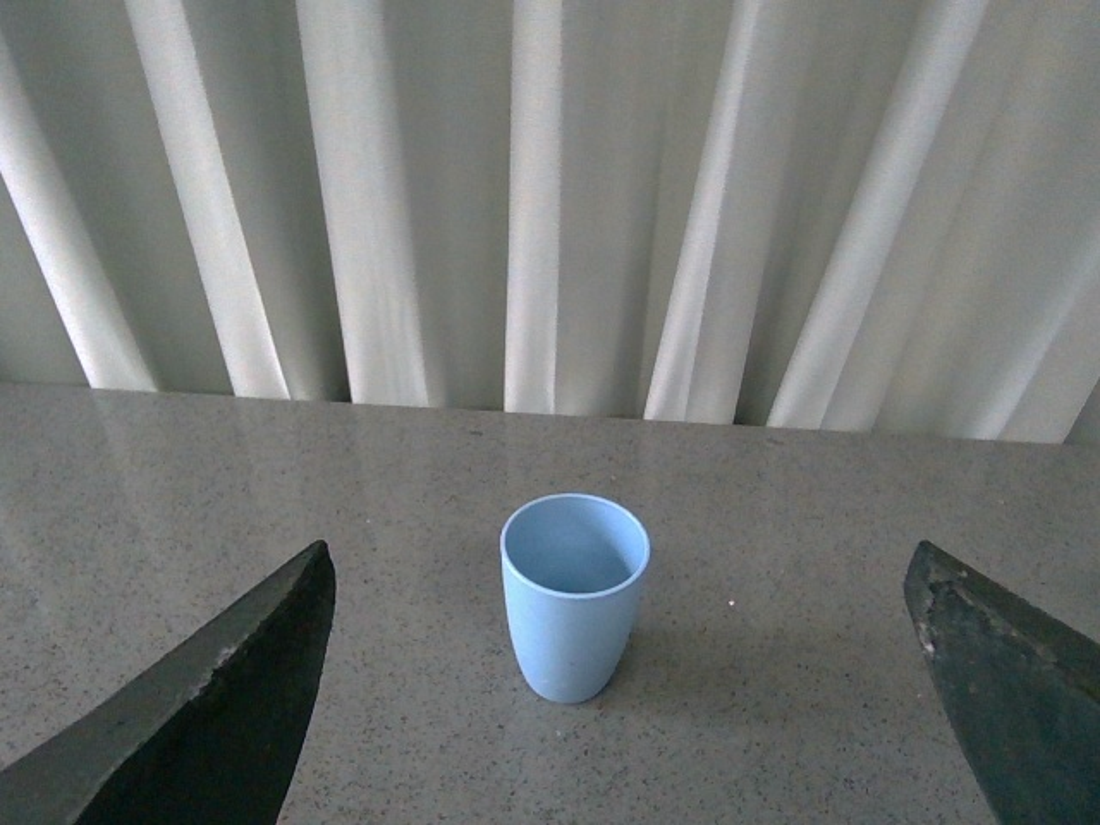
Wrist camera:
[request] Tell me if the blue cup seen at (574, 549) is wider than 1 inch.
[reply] yes
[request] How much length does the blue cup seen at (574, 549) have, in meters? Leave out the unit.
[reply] 0.118
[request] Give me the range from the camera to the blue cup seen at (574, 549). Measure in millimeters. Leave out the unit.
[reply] 409
